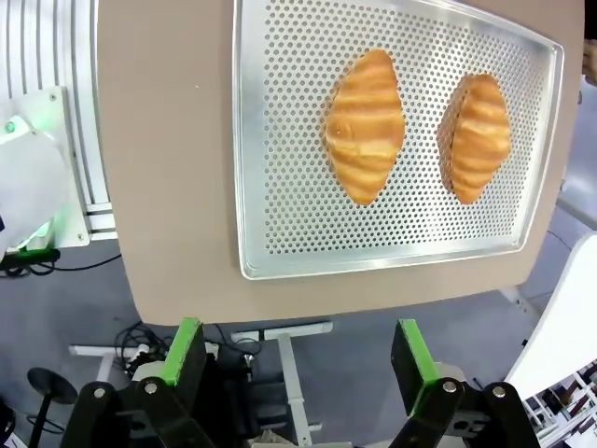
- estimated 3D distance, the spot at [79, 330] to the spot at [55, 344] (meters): 0.3
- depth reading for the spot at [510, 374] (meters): 0.7
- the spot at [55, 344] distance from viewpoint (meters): 1.5
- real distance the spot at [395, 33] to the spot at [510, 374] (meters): 0.8
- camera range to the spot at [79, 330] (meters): 1.5
